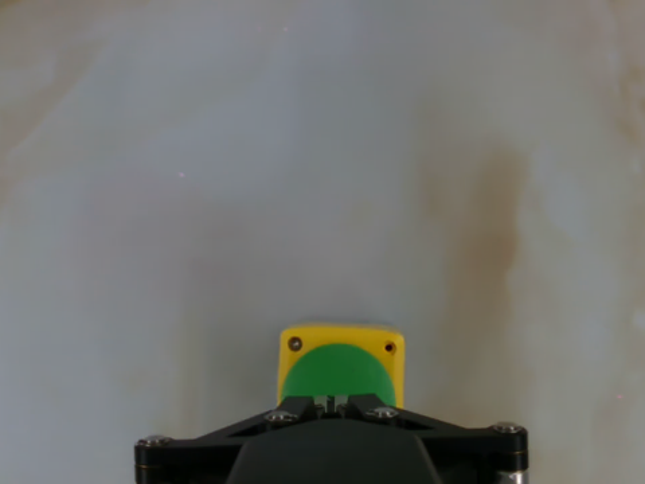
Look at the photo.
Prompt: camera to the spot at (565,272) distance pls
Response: 386 millimeters.

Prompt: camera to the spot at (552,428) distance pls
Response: 382 millimeters.

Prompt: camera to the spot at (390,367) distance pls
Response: 323 millimeters.

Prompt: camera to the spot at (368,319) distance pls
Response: 390 millimeters.

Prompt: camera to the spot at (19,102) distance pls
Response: 407 millimeters.

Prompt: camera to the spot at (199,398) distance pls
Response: 392 millimeters.

